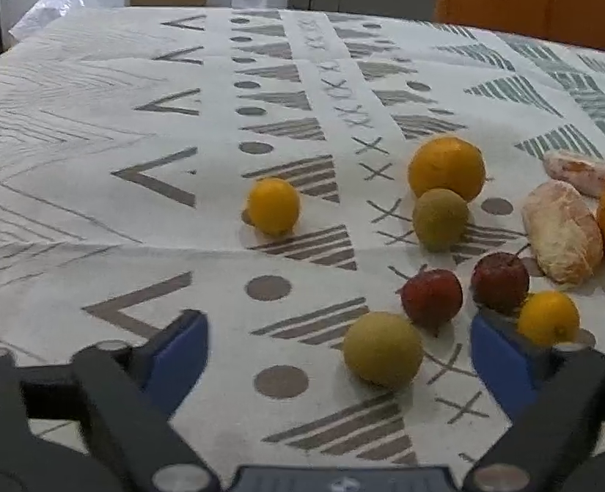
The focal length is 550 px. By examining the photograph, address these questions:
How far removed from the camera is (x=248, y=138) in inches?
11.80

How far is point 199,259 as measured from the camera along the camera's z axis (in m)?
0.23

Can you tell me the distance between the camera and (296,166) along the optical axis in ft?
0.93

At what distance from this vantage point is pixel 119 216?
0.801 ft

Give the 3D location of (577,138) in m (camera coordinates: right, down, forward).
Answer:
(0.195, -0.074, 0.346)

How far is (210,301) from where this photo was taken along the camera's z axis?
0.22 m

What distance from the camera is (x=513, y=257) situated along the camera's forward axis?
8.70 inches

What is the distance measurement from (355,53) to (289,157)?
0.19 m

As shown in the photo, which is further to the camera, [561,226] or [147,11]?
[147,11]

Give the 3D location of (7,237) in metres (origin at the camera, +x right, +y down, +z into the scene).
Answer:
(-0.137, -0.001, 0.227)

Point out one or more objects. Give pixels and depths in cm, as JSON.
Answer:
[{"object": "lone small orange", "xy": [272, 203], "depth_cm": 24.3}, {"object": "yellow-green fruit", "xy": [381, 349], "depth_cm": 18.3}, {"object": "bench", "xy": [4, 169], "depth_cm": 26.3}, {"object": "large orange", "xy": [446, 166], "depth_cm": 25.4}]

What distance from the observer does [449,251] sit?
0.25 metres

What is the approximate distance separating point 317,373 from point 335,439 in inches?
1.11

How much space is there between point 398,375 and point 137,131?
0.675ft

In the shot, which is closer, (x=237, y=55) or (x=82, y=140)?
(x=82, y=140)

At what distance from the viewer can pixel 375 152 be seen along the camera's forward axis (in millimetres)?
297

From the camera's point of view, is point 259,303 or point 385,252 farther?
point 385,252

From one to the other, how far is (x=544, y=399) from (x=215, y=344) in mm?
141
